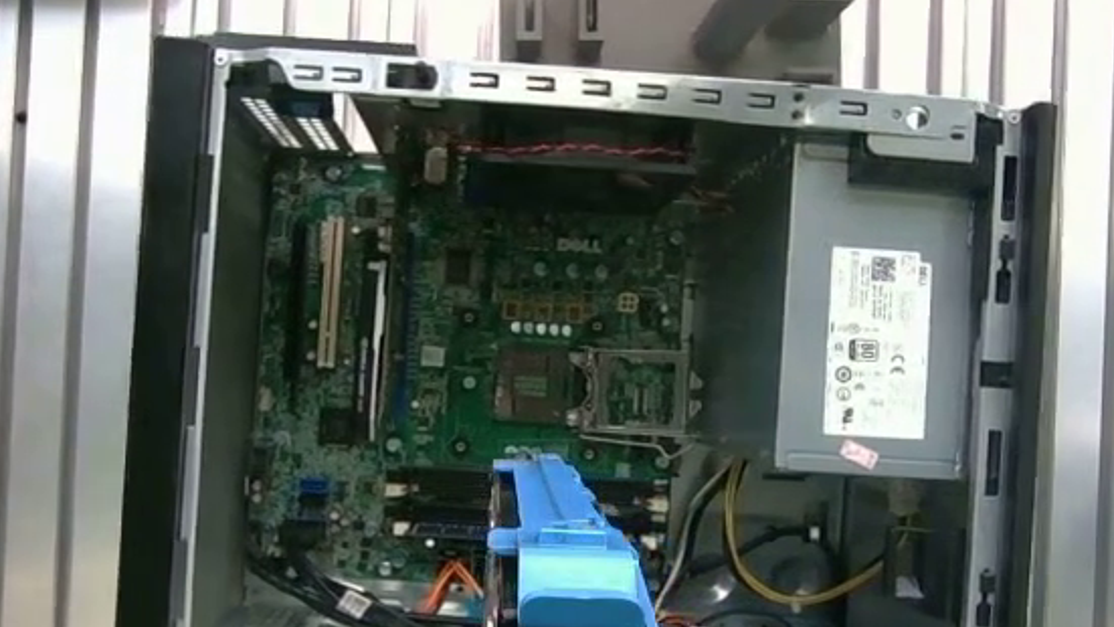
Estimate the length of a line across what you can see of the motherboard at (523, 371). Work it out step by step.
True size ~ 24.8 cm
Opposite edges: (259, 351), (692, 385)
Size in pixels = sqrt((692 - 259)**2 + (385 - 351)**2) = 434 px
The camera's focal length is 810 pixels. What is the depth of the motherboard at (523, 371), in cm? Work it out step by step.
Distance from the camera = focal length * true size / size in pixels = 810 * 24.8 / 434 = 46.3 cm
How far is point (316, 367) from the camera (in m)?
0.46
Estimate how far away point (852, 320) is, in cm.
33.1
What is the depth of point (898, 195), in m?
0.33
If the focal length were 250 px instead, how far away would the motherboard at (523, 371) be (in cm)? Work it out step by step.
Distance from the camera = focal length * true size / size in pixels = 250 * 24.8 / 434 = 14.3 cm
